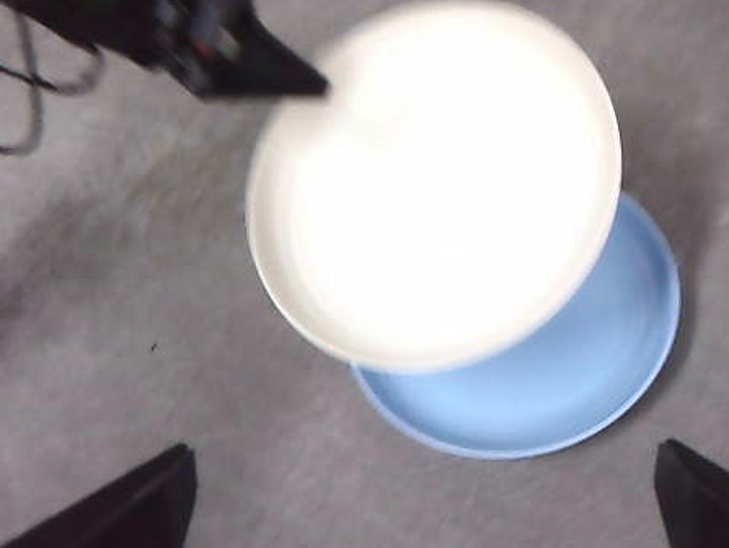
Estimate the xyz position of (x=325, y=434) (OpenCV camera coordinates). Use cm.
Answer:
(-2.4, 9.7, 44.7)

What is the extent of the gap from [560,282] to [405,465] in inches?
5.85

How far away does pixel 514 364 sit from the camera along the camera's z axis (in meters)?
0.432

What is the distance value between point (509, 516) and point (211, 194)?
0.329m

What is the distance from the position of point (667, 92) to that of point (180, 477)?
0.494 metres

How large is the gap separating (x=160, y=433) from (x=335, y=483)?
124mm

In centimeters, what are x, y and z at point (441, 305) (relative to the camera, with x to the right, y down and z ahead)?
(3.9, 1.6, 36.8)

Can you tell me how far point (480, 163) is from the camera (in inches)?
15.19

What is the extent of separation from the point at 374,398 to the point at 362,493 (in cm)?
5.4

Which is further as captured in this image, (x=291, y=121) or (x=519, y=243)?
(x=291, y=121)

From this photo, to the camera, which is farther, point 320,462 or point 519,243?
point 320,462

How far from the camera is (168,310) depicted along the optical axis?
52.8 centimetres

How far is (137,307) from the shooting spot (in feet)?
1.760

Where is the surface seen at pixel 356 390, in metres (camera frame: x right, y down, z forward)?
(-0.005, 0.073, 0.456)

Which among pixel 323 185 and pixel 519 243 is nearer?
pixel 519 243

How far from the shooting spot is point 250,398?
1.554ft

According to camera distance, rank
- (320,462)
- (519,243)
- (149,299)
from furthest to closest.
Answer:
1. (149,299)
2. (320,462)
3. (519,243)

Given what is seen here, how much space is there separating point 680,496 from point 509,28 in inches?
12.52

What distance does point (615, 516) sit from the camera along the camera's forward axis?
37.6cm

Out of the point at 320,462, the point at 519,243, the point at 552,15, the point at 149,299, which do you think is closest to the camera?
the point at 519,243

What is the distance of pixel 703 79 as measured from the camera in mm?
512

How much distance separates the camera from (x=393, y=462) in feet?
1.397

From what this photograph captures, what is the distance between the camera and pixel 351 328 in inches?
14.78
